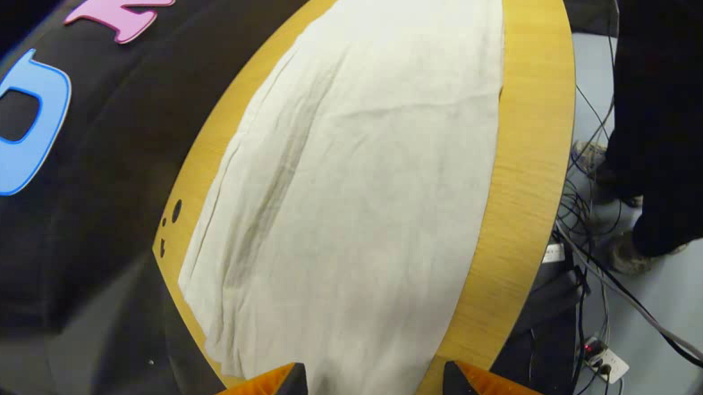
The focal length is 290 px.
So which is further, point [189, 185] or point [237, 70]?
point [237, 70]
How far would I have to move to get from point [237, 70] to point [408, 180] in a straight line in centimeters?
62.8 centimeters
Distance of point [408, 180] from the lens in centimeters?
20.2 centimeters
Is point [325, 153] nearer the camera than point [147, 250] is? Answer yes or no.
yes
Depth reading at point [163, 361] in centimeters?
44.5 centimeters
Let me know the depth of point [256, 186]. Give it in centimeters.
28.6 centimeters
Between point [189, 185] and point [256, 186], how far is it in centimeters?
32.6 centimeters
